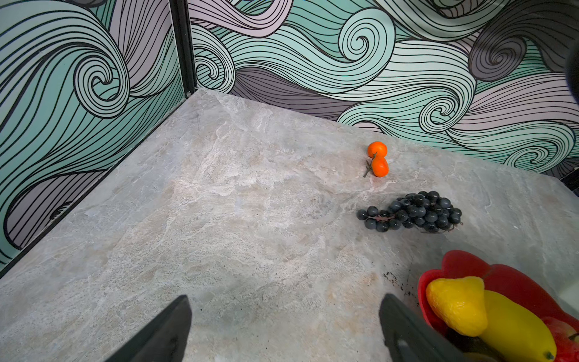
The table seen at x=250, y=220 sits thirty-three centimetres from the camera.
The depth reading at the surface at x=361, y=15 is forty-seven centimetres.
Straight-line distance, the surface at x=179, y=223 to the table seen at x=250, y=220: ten centimetres.
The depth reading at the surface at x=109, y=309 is twenty-two centimetres.
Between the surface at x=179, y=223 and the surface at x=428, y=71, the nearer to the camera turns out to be the surface at x=179, y=223.
